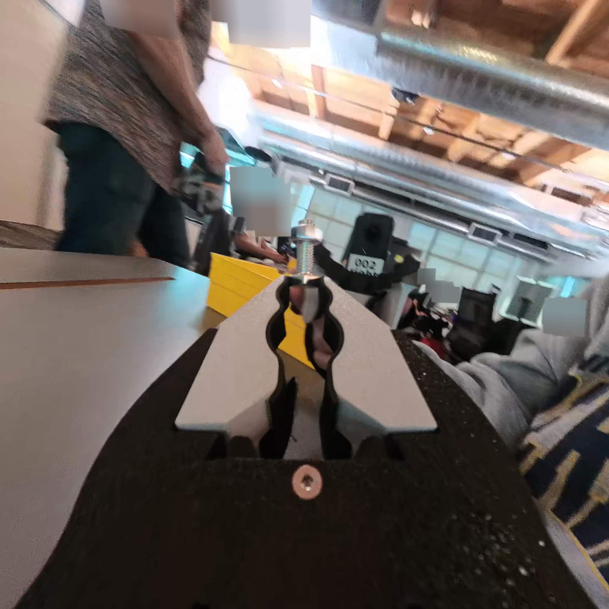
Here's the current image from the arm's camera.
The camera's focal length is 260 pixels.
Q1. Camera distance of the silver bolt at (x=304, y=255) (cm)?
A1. 13.7

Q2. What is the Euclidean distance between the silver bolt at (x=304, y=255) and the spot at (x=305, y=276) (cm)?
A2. 1.2

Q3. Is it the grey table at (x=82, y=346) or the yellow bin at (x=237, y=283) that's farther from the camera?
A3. yellow bin

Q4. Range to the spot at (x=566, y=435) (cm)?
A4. 23.6

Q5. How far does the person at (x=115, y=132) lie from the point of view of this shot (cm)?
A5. 70.4

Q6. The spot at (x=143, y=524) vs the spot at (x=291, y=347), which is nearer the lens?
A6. spot at (x=143, y=524)

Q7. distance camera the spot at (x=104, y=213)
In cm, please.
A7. 72.9

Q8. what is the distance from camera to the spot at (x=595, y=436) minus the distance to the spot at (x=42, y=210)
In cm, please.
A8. -313.8

